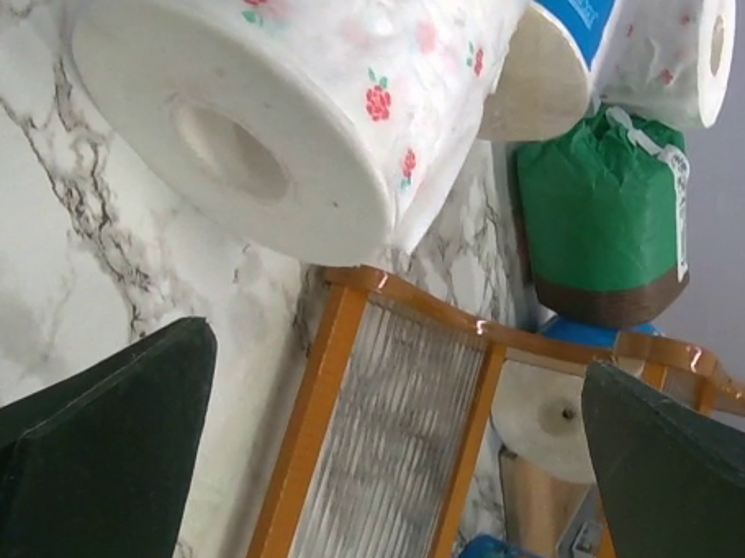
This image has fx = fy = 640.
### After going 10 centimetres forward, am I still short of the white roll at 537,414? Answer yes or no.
Yes

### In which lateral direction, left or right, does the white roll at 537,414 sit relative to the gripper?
Right

